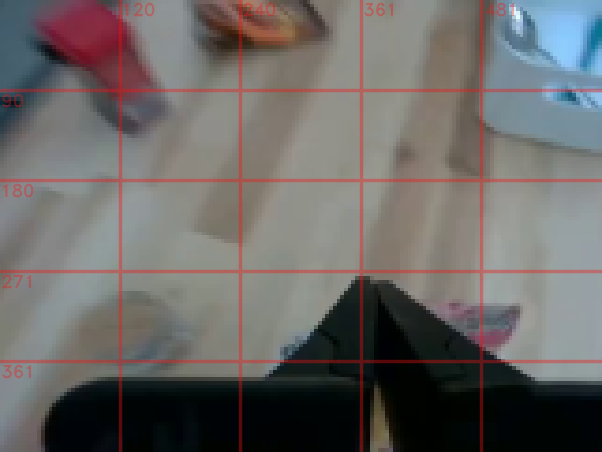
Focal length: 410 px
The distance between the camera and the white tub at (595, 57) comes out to 37 cm.
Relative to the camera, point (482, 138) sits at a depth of 34 cm.
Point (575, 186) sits 31 cm from the camera.
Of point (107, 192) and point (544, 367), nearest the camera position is point (544, 367).
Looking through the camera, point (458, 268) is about 29 cm away.
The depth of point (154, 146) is 36 cm.
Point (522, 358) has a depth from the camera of 26 cm.
